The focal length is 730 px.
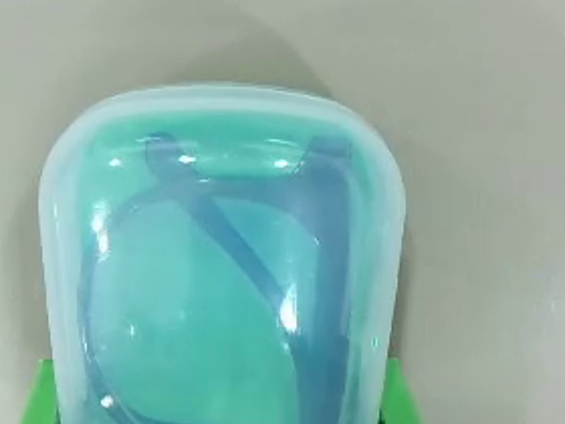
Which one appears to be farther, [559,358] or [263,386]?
[559,358]

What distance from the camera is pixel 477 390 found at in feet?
0.521

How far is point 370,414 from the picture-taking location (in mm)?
127

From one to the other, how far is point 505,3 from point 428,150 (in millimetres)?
33

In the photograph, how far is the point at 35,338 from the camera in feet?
0.495

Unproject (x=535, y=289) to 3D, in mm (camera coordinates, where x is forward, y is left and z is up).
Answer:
(151, -55, -17)

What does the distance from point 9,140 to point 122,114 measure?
3.3 centimetres

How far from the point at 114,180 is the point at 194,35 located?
0.033 meters

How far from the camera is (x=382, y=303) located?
12.5 centimetres

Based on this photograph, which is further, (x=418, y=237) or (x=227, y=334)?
(x=418, y=237)

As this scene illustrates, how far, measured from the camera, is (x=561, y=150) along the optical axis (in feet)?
0.465

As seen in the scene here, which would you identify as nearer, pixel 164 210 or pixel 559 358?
pixel 164 210

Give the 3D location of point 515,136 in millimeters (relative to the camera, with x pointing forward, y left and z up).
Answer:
(141, -46, 15)

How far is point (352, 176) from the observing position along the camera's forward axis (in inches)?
4.71

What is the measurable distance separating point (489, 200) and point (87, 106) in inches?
3.21

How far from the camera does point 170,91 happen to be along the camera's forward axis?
128 mm

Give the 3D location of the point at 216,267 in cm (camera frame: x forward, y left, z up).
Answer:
(12.1, 1.1, -0.9)

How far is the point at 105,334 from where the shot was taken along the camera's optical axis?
12.2 centimetres

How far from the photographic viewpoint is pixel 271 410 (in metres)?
0.125

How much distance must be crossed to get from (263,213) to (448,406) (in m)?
0.072

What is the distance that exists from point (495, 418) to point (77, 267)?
0.333 ft
